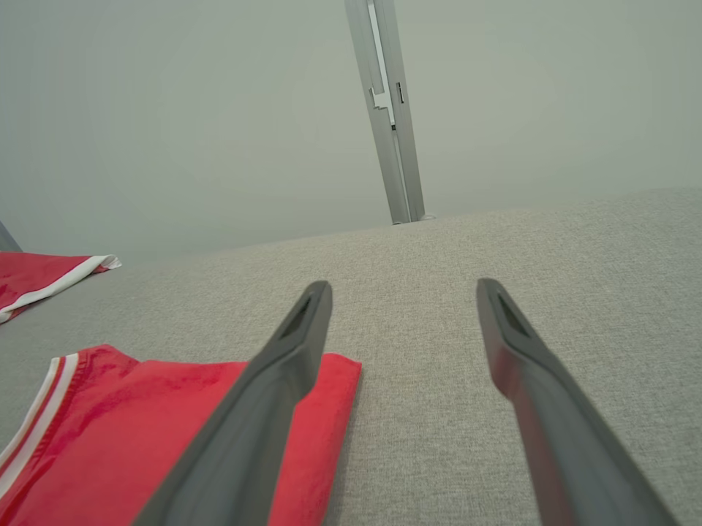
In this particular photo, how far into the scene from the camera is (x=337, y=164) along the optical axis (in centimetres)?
73.4

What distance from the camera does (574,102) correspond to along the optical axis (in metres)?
0.59

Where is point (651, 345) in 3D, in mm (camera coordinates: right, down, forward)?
(192, 54, 208)

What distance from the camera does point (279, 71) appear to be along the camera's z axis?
663mm

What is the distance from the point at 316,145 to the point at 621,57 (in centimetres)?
55.9

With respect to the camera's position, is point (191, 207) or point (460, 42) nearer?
point (460, 42)

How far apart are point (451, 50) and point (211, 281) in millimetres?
535

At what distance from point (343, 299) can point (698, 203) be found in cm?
40.0

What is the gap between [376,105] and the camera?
0.67 metres

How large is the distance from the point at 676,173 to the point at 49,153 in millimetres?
1304

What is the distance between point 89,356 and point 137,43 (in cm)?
64.9

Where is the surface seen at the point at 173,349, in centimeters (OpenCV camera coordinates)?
(-15.3, 7.6, 33.0)

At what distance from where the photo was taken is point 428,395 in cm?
22.1

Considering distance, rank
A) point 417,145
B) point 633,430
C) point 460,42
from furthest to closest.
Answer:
1. point 417,145
2. point 460,42
3. point 633,430

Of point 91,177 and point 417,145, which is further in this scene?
point 91,177

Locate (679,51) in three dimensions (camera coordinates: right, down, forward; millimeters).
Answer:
(545, -354, 521)

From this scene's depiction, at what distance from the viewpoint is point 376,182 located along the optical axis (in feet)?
2.42

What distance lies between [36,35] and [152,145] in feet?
0.90

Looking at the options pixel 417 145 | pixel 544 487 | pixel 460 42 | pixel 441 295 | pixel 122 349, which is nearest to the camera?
pixel 544 487

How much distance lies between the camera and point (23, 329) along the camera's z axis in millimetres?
453

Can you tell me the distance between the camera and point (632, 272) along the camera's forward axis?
0.27m

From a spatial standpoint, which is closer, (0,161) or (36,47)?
(36,47)

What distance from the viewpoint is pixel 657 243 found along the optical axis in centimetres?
29.4
